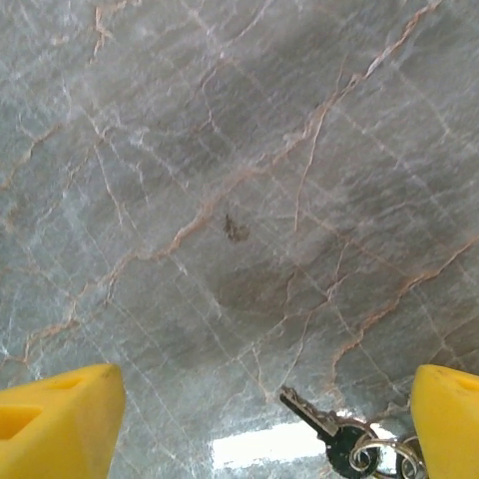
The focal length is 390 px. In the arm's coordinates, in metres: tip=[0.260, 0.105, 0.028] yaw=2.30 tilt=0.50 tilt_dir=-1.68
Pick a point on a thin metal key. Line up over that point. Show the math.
Thin metal key: pixel (338, 433)
Spot straight below the gripper: (287, 358)
Error right in the image ≈ 0.015 m
Error up in the image ≈ -0.020 m
Image right, in the arm's axes = (cos(yaw), sin(yaw)) = (cos(2.30), sin(2.30)) = (-0.666, 0.746)
Image up, in the arm's axes = (-sin(yaw), cos(yaw)) = (-0.746, -0.666)
Move = error right × image right + error up × image up = 0.015 × (-0.666, 0.746) + (-0.020) × (-0.746, -0.666) = (0.005, 0.025) m
Target = tip + move = (0.260, 0.105) + (0.005, 0.025) = (0.265, 0.130) m
Length of the move = √(0.005² + 0.025²) = 0.025 m
Lined up before moving (within 0.02 m)? 0.025 ≥ 0.02, so no
